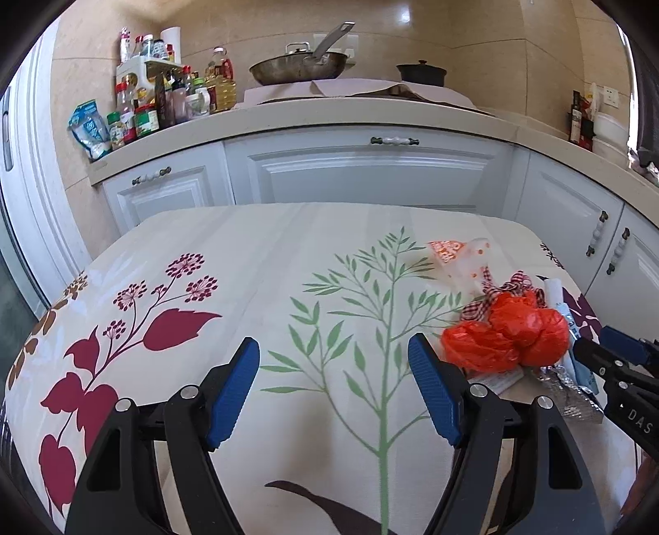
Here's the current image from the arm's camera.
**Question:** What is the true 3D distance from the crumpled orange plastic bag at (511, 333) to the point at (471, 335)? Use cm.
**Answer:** 2.9 cm.

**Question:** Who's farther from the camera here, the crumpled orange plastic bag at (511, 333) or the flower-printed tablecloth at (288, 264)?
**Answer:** The flower-printed tablecloth.

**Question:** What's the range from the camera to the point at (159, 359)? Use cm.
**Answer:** 17.2 cm.

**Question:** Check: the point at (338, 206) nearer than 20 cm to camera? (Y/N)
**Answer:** N.

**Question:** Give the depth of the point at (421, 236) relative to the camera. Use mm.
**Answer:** 311 mm.

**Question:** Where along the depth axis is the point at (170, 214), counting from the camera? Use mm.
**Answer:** 444 mm.

